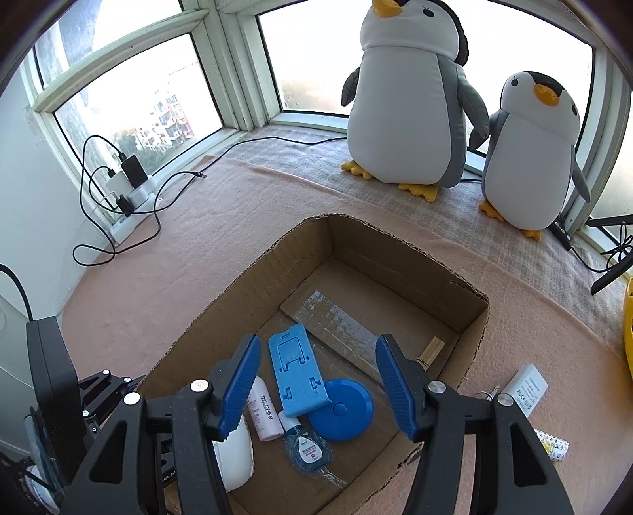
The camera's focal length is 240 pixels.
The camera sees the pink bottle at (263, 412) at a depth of 6.4 inches.
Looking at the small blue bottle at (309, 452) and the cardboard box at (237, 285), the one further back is the cardboard box.
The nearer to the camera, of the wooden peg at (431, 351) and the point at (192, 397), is the point at (192, 397).
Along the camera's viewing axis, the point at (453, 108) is 8.1 inches out.
